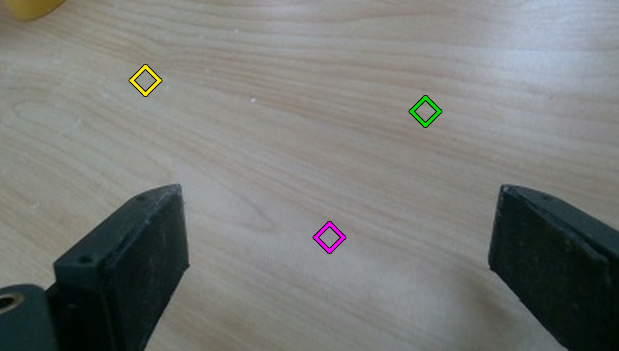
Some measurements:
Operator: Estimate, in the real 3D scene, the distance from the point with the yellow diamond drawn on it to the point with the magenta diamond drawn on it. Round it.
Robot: 12 cm.
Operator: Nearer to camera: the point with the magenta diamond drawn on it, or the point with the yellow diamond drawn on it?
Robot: The point with the magenta diamond drawn on it.
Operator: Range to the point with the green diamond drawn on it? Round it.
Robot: 14 cm.
